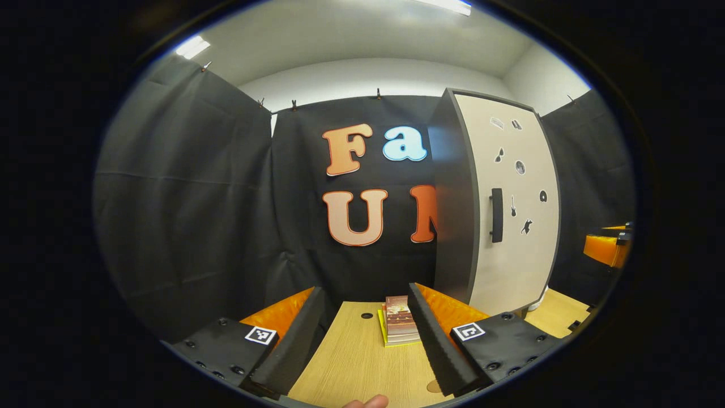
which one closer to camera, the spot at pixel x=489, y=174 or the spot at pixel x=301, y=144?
the spot at pixel x=489, y=174
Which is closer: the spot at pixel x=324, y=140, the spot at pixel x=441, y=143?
the spot at pixel x=441, y=143
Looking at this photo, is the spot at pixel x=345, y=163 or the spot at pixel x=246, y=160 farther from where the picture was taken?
the spot at pixel x=345, y=163
